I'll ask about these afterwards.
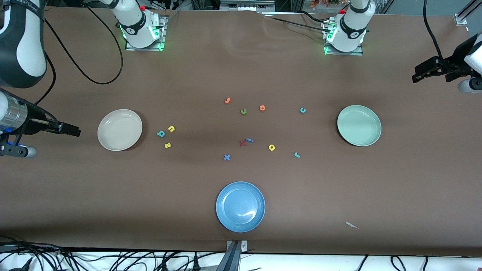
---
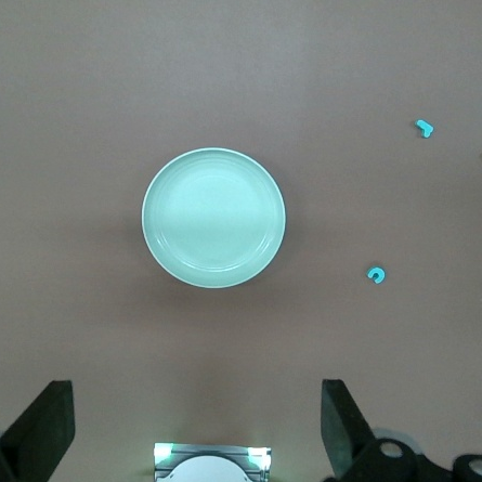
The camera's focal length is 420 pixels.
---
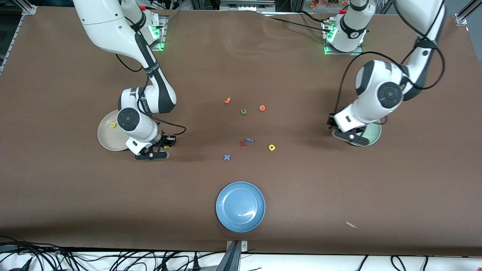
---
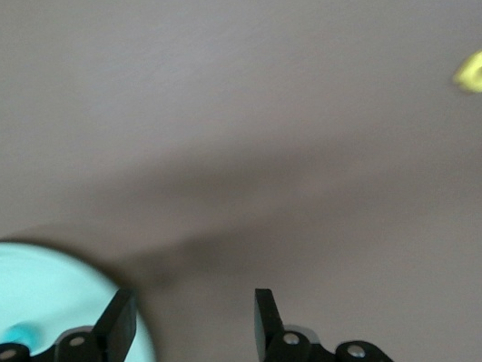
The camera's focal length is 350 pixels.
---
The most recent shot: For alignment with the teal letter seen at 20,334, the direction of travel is left.
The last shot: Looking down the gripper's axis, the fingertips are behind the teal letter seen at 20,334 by 9cm.
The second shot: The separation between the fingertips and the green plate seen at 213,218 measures 44cm.
